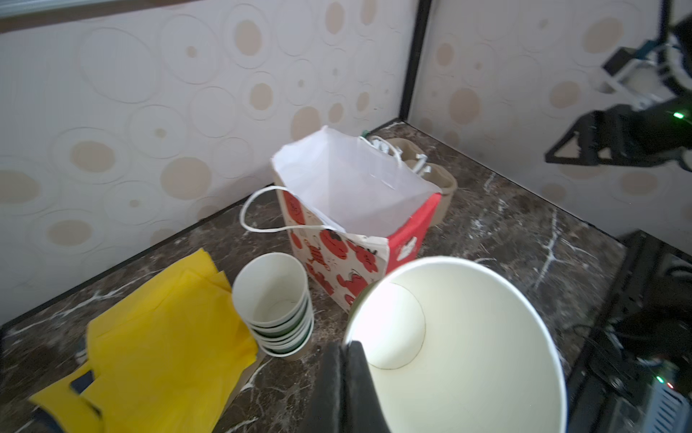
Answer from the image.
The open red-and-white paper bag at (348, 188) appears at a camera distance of 44.3 centimeters.
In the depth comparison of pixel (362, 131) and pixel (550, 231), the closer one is pixel (550, 231).
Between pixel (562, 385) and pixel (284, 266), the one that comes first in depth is pixel (562, 385).
